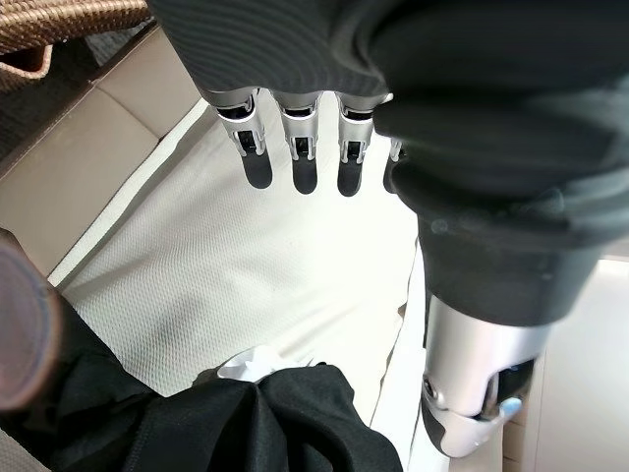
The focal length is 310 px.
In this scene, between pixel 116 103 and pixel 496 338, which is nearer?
pixel 496 338

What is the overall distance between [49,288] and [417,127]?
33.5cm

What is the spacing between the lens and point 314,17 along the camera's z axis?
0.056 m

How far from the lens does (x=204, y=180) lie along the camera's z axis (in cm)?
35.7

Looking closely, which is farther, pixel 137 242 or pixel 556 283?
pixel 137 242

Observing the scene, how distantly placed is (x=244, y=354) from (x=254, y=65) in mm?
256

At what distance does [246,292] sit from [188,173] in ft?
0.543

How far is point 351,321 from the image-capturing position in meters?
0.434

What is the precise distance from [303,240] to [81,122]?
27.7 cm

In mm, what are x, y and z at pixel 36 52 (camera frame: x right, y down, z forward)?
(-349, -245, 368)

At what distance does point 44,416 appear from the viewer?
0.213 meters

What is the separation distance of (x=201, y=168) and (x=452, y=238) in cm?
36.5

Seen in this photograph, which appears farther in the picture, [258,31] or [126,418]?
[126,418]

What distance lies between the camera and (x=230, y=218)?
32.7cm

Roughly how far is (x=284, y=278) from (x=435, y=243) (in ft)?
0.933

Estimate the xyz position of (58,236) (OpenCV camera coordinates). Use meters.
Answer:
(-0.274, -0.019, 0.319)

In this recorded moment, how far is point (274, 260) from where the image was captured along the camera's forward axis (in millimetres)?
333

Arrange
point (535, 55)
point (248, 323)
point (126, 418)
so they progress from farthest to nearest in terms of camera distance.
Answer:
point (248, 323), point (126, 418), point (535, 55)

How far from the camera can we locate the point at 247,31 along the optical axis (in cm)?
6.6

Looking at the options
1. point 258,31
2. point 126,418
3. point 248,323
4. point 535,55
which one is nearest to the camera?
point 535,55

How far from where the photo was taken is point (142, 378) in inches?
10.54

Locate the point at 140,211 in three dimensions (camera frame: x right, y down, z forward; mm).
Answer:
(-207, -48, 347)

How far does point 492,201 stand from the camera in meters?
0.054
